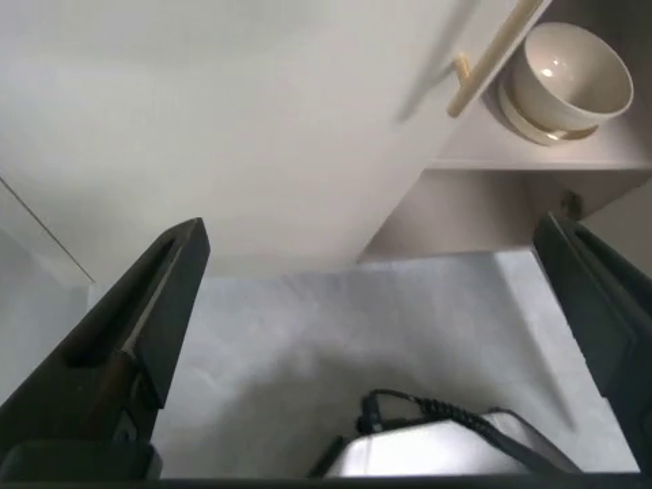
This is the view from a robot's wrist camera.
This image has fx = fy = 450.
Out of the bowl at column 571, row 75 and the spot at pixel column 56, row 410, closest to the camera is the spot at pixel column 56, row 410.
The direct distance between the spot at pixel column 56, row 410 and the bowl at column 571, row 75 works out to 674 mm.
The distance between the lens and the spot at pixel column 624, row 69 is 543 mm.
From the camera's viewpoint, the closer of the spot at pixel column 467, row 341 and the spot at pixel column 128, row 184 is the spot at pixel column 128, row 184.
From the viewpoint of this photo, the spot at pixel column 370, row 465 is 525 mm away.
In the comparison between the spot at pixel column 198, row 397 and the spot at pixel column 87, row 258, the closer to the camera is the spot at pixel column 87, row 258.
